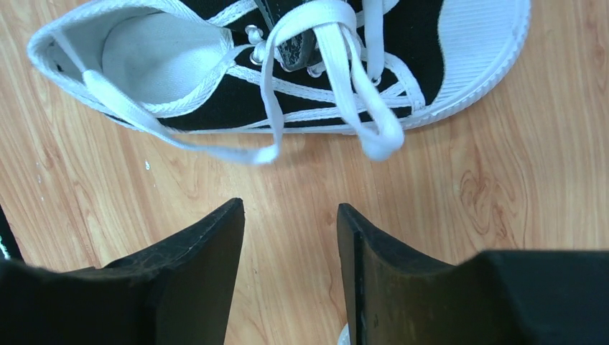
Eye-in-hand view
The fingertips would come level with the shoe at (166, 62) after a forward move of 8.3 centimetres.
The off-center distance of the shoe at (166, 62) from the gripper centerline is 7.4 centimetres left.
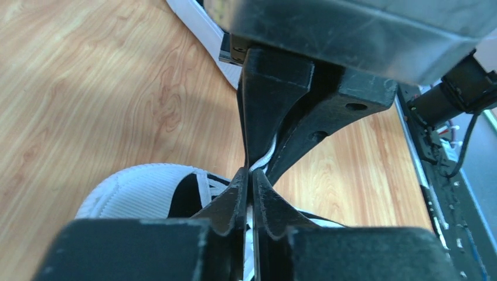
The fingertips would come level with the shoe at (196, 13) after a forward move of 21.6 centimetres.
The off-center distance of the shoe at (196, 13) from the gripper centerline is 6.4 centimetres left.
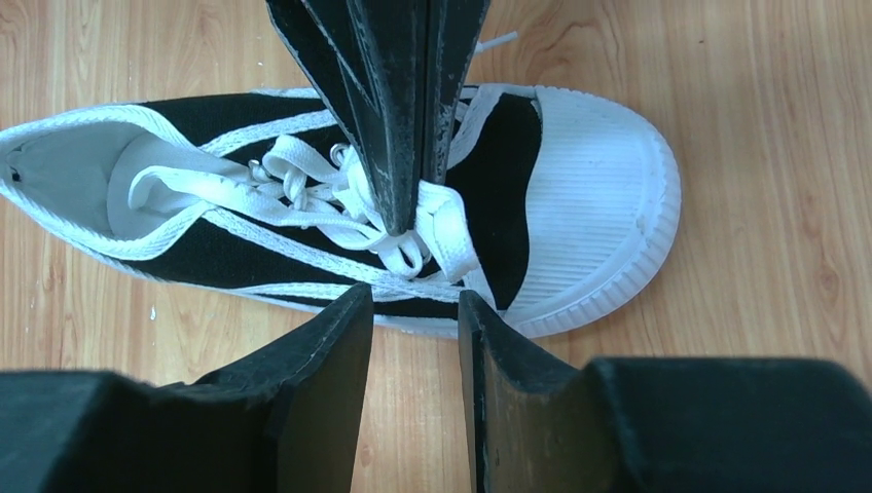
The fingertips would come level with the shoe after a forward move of 2.4 centimetres.
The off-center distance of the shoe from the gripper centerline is 6.9 centimetres left.
